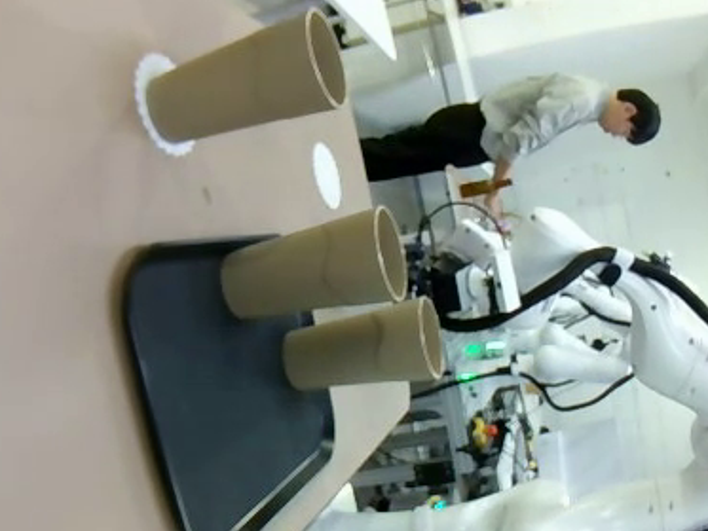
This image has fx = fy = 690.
Question: How far does the spot at 211,61 lie from the point of view of this shot in cm? Digits only.
Answer: 55.6

Question: please estimate depth for the spot at 634,167
Answer in cm. Digits only.
Answer: 509.1

Question: In this image, is the spot at 606,184 over 400 centimeters away from the camera? Reply YES or NO.
Answer: YES

Question: Which is the more faraway one, the spot at 494,512 or the spot at 228,497?
Answer: spot at 494,512

Question: Could you estimate how far the spot at 152,203 is from the camera in cm? Digits only.
Answer: 55.9

Question: Tell me the distance from the viewpoint to the spot at 376,272. Answer in cm. Digits only.
Answer: 57.8

